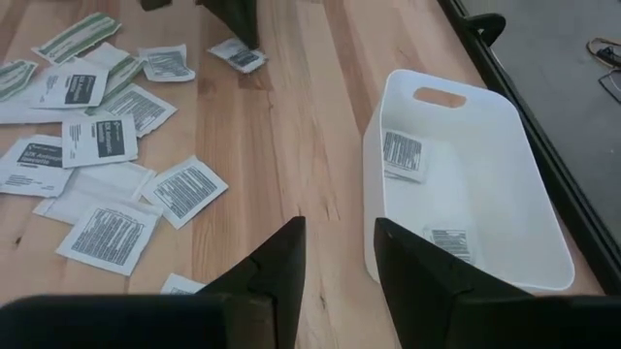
> Fingertips: closer than 31 cm to the plain white packet at [111, 182]? Write 1 for yes and 0 for no.
1
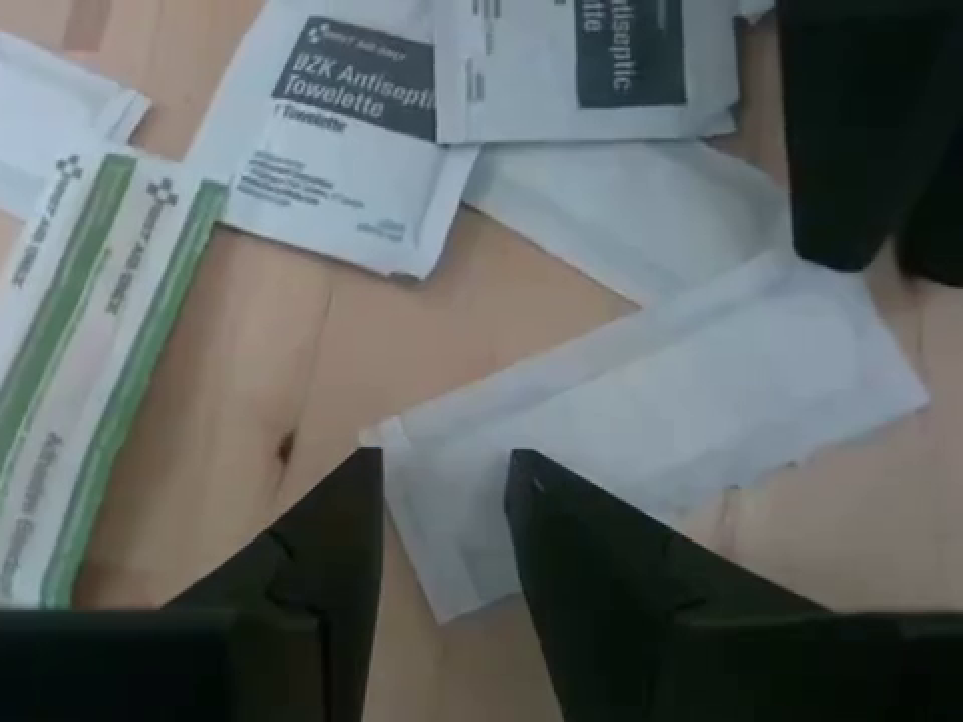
> Fingertips: closer than 10 cm to the thin white packet at [315, 133]? Write 1 for yes and 0 for no.
1
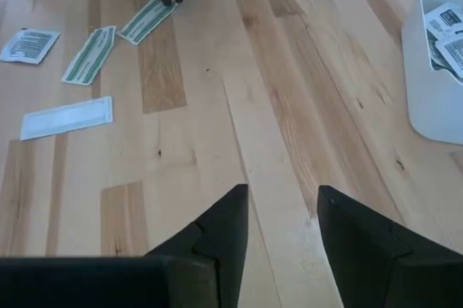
> Fingertips: closer than 20 cm to the small white packet at [29, 45]? Write 1 for yes and 0 for no.
0
